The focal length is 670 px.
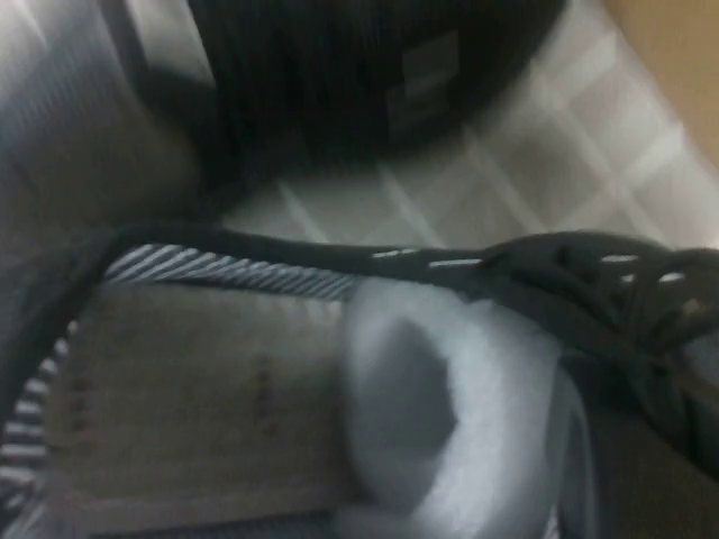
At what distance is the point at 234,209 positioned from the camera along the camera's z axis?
1.027 feet

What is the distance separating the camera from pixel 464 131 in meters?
0.316

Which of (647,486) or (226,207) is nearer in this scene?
(647,486)

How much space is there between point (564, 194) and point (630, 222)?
0.107 feet

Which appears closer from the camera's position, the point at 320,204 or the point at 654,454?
the point at 654,454

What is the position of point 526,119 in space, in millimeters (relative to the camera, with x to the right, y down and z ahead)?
(82, -74, 317)

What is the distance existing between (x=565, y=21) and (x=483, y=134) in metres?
0.065

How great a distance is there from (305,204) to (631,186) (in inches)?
5.94

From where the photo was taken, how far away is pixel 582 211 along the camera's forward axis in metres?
0.313

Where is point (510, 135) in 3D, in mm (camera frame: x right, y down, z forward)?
(75, -66, 316)

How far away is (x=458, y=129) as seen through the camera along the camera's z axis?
0.316 meters

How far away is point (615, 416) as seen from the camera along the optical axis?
89 mm

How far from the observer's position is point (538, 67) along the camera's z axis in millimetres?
318

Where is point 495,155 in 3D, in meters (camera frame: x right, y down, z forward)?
(0.068, -0.057, 0.316)

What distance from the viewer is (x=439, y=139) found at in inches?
12.43

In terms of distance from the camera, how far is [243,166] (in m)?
0.314

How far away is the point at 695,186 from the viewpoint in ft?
1.028

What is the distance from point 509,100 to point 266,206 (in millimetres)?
124

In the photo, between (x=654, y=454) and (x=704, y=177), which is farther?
(x=704, y=177)
